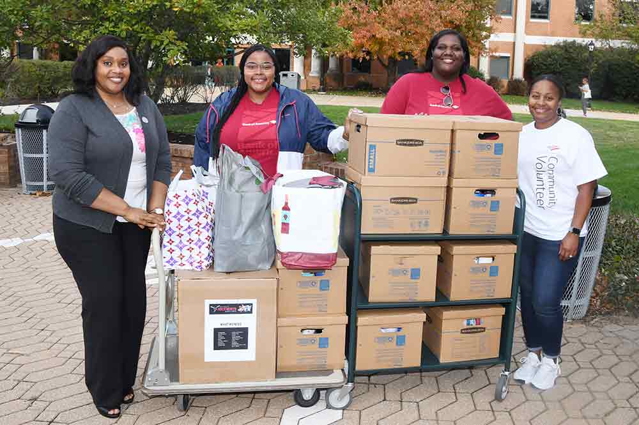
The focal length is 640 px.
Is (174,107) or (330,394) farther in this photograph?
(174,107)

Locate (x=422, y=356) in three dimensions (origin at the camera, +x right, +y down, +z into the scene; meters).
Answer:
(0.66, 0.92, 4.10)

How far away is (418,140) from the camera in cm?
364

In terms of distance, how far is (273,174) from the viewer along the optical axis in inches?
168

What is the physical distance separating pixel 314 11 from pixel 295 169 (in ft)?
24.5

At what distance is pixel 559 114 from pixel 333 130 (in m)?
1.47

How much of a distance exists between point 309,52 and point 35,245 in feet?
81.0

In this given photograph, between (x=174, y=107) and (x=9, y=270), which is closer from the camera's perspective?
(x=9, y=270)

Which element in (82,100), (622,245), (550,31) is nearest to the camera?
(82,100)

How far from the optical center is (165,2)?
838 centimetres

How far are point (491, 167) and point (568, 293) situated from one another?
6.76ft

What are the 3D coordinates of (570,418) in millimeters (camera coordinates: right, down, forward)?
(1486, 1219, 3783)

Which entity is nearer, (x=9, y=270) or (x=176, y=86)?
(x=9, y=270)

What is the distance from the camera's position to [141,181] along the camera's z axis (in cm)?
356

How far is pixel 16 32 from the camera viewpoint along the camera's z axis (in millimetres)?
10195

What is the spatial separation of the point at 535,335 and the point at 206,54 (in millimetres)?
8538

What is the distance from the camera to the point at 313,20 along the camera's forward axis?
10859mm

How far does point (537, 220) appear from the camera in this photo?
393 cm

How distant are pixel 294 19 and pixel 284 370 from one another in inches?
320

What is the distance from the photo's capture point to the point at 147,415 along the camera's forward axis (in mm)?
3766

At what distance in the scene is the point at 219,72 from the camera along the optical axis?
22.2 meters

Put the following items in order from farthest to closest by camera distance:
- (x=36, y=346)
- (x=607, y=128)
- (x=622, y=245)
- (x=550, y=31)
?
1. (x=550, y=31)
2. (x=607, y=128)
3. (x=622, y=245)
4. (x=36, y=346)

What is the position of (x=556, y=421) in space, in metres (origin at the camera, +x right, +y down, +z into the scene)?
(1.39, 1.23, 3.74)
